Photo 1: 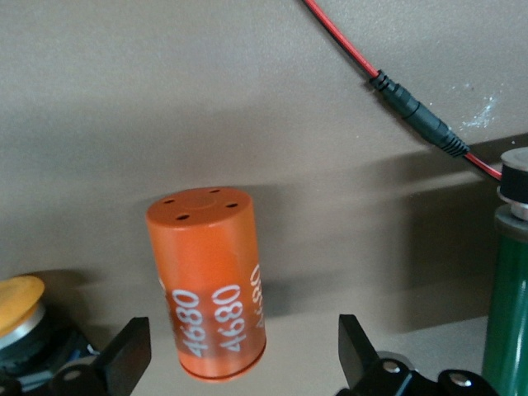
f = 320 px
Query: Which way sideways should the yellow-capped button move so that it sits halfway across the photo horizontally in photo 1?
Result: Right.
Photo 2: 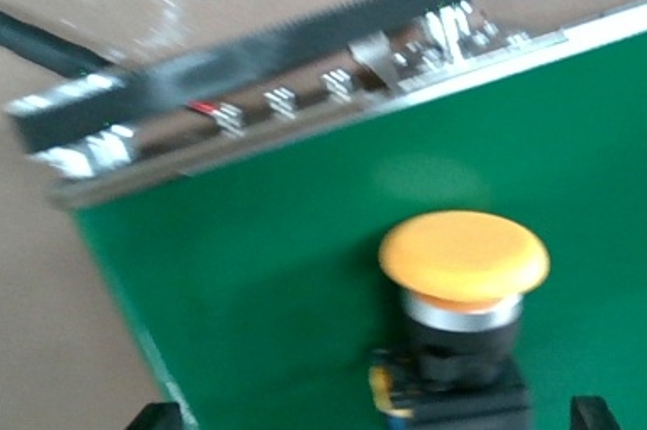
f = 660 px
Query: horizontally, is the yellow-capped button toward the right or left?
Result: Right.
